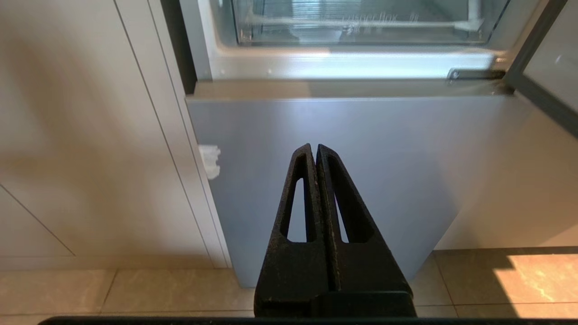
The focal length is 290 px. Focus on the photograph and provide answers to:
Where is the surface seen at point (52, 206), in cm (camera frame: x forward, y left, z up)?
(83.0, 67.9, -13.1)

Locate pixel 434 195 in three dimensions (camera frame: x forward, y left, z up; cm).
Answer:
(69.3, -34.3, -8.0)

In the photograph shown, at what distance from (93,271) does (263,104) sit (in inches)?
42.12

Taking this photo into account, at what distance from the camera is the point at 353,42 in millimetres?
524

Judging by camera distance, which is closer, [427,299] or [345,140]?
[345,140]

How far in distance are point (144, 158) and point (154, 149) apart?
4.5 cm

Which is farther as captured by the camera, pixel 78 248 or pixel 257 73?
pixel 78 248

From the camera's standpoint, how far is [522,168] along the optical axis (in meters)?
0.73

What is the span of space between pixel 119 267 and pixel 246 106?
98.0 cm

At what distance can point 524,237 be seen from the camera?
99.6 centimetres

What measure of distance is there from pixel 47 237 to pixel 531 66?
1330mm

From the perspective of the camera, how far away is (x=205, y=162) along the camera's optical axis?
0.59 meters

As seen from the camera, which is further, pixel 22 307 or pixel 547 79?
pixel 22 307

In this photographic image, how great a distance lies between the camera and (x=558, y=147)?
27.27 inches

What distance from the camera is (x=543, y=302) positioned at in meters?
1.02

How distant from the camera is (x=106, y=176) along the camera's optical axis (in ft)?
2.44

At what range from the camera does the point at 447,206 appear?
0.72 meters

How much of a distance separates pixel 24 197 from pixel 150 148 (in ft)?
1.45

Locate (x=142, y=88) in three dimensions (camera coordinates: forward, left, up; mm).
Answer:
(570, 287, 142)

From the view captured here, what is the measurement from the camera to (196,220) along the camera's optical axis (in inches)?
34.98

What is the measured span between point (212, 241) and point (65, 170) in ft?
1.51
